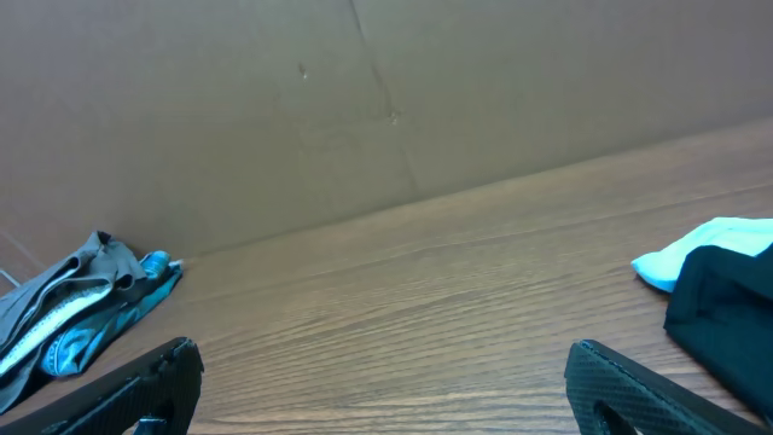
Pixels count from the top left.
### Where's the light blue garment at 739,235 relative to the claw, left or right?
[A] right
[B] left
A

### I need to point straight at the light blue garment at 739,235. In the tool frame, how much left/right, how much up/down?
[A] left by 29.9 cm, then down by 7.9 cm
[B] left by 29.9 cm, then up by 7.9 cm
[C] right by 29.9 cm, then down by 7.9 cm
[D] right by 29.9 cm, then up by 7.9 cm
C

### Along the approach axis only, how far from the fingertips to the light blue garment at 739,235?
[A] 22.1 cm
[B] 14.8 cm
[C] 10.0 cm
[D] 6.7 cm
A

